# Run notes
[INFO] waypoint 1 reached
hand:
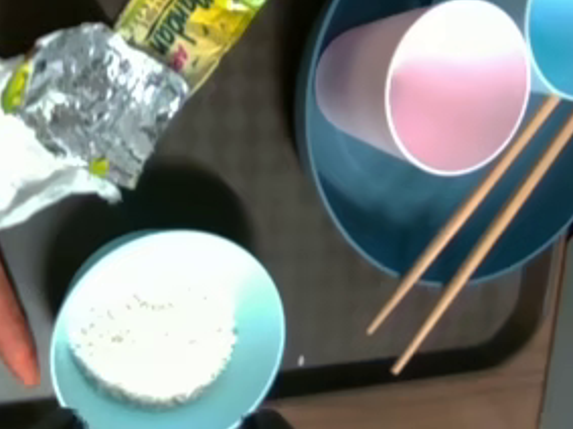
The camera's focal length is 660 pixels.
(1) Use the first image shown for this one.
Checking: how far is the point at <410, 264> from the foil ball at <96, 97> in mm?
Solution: 199
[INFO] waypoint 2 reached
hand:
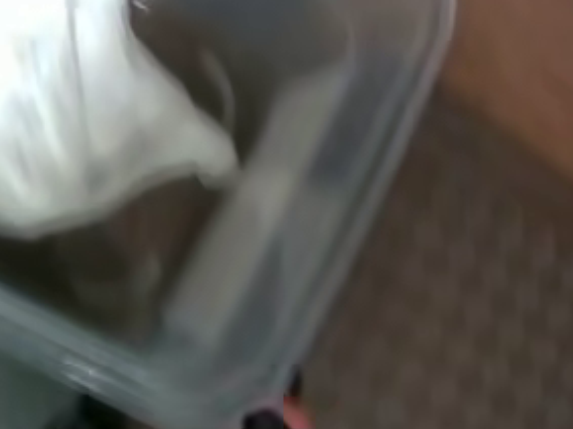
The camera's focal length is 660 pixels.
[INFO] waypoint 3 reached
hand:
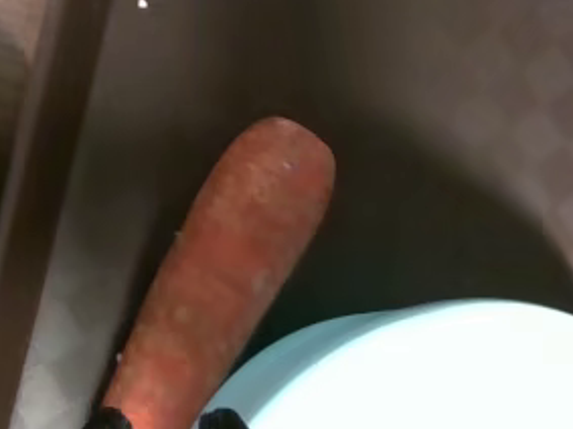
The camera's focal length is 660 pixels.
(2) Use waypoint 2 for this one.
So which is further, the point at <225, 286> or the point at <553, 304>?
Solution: point at <553, 304>
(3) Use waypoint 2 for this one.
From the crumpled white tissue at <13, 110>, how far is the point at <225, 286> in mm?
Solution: 88
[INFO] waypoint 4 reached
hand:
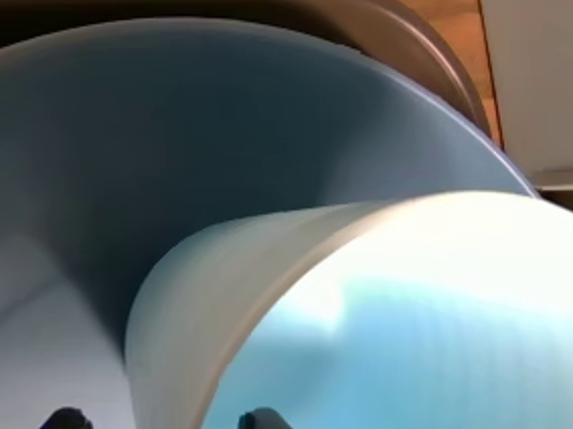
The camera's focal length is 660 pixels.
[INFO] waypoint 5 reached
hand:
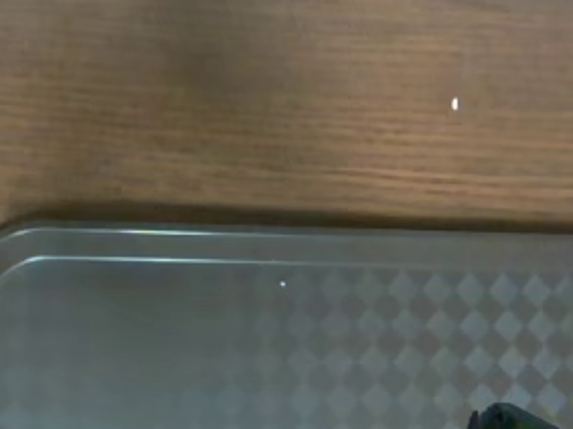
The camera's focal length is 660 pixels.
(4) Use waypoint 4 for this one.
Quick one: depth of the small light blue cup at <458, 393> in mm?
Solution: 137
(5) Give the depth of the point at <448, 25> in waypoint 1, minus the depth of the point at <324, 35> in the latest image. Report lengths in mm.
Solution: -57
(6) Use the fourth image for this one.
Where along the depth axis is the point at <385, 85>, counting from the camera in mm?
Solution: 140
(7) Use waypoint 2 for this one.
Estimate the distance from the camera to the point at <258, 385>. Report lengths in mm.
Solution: 149
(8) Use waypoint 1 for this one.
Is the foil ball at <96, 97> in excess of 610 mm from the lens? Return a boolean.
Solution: False
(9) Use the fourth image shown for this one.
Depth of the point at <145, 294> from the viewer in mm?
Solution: 142
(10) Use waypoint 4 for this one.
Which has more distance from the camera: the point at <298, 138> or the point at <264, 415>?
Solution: point at <298, 138>
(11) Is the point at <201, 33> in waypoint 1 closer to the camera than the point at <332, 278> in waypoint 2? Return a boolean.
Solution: False
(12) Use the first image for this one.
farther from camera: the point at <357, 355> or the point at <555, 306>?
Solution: point at <555, 306>
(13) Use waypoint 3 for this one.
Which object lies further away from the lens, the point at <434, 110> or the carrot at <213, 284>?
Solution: point at <434, 110>
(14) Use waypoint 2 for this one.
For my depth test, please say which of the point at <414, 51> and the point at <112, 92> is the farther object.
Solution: point at <112, 92>
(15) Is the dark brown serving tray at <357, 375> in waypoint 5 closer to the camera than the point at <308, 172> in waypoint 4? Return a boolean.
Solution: False
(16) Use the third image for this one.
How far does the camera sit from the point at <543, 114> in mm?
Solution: 195
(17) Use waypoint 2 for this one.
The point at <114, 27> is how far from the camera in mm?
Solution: 218
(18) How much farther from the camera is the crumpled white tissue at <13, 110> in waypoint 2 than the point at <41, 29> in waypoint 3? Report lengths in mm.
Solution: 36
